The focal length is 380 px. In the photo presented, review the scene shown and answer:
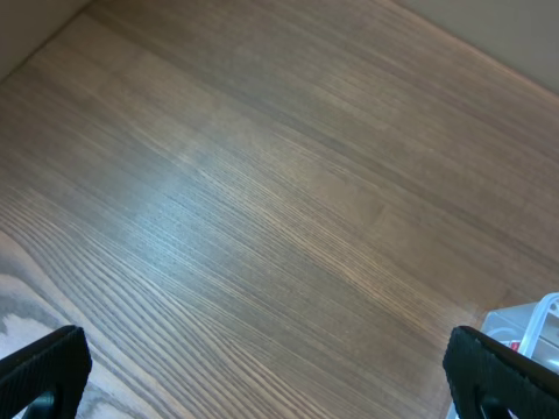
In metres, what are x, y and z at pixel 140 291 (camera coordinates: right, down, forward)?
(-0.145, 0.086, 0.390)

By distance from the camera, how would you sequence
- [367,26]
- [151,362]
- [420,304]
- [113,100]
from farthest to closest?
1. [367,26]
2. [113,100]
3. [420,304]
4. [151,362]

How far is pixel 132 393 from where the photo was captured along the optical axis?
36.0cm

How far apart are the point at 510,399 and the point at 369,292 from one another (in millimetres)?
347

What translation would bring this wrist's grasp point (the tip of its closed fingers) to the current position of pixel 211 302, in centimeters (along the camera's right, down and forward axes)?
(-6.8, 6.3, 29.8)

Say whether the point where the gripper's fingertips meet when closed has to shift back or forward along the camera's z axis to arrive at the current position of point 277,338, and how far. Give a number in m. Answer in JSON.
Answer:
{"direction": "forward", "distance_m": 0.293}

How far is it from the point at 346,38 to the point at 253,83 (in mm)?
148

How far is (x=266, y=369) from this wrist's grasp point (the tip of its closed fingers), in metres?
0.310

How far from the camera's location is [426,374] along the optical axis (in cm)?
39.0

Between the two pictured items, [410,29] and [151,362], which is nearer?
[151,362]

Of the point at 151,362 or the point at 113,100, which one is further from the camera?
the point at 113,100

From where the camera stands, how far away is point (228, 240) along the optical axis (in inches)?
16.34

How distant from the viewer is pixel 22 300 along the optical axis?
1.237ft

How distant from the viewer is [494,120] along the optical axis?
49.4cm

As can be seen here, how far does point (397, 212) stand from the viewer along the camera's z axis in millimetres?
443

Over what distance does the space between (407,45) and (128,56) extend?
371mm

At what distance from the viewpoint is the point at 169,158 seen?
43.9cm

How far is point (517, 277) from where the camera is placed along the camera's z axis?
43.1cm

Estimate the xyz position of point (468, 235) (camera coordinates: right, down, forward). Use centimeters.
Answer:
(22.0, 3.0, 44.2)

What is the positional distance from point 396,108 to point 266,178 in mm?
195

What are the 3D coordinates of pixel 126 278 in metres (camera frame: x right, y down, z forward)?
(-0.161, 0.073, 0.393)

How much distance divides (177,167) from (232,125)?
8.4 cm

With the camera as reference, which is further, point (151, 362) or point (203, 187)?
point (203, 187)

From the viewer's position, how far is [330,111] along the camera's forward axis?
1.567ft

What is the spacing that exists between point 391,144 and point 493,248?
168mm

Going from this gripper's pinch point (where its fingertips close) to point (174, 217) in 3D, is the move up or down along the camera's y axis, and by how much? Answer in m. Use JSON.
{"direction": "up", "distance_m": 0.026}

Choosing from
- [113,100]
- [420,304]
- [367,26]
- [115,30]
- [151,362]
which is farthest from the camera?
[367,26]
